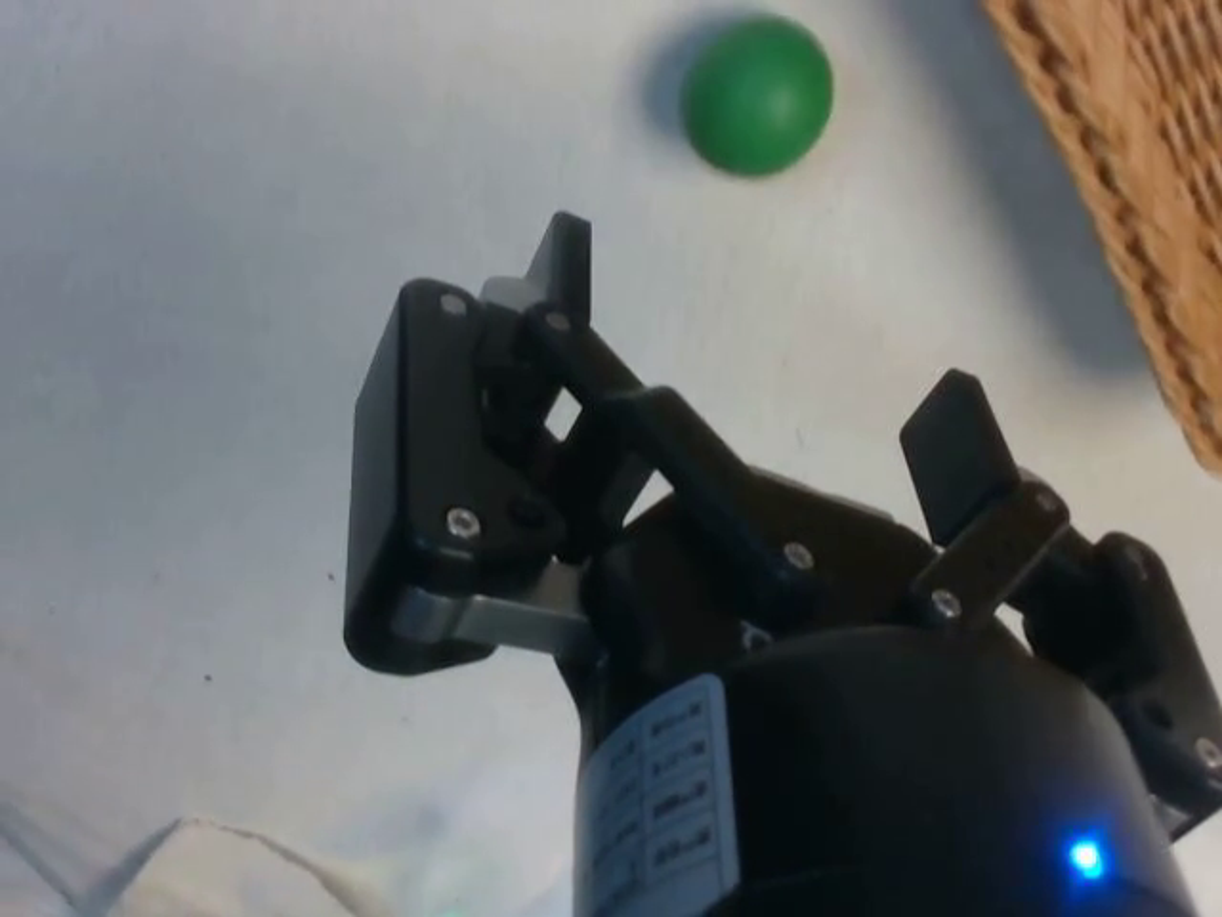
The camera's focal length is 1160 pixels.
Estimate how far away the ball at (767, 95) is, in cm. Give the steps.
Actual size ≈ 4.4 cm
Opposite edges: (676, 95), (833, 95)
Size in the image = 833 - 676 = 157 px
Distance = focal length * actual size / size in the image = 1160 * 4.4 / 157 = 32.5 cm
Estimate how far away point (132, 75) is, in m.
0.35
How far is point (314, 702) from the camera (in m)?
0.53
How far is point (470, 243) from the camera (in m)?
0.39
